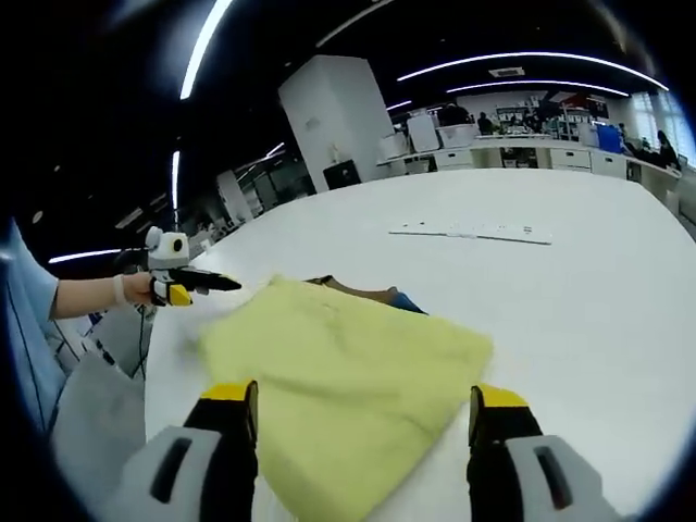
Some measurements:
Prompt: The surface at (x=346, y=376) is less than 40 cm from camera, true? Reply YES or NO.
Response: YES

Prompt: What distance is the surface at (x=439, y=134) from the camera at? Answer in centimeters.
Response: It's 183.5 cm away.

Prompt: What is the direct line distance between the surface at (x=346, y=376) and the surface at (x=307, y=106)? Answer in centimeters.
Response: Around 329.5 cm, point to point.

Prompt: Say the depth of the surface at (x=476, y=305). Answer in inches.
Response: The surface at (x=476, y=305) sits about 8.4 in away.

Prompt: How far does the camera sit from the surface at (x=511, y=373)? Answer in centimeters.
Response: Estimated at 13.9 cm.

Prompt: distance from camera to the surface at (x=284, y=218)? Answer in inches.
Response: I'd estimate 40.6 in.

